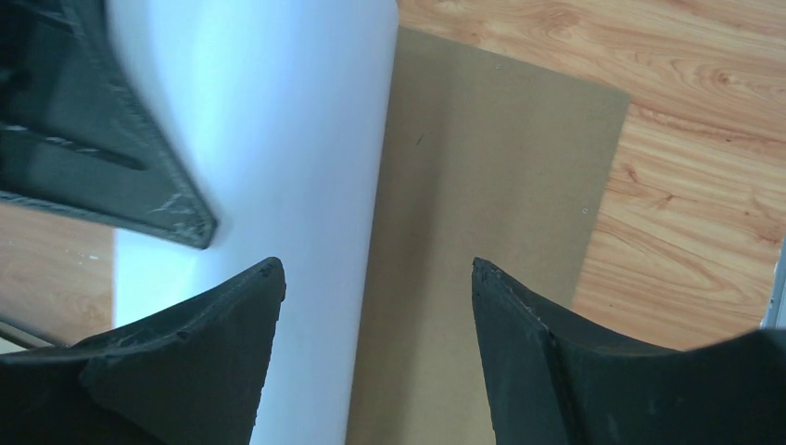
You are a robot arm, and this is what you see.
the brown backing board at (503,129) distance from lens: 14 in
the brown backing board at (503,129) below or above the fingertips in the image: above
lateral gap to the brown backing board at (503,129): right: 4 in
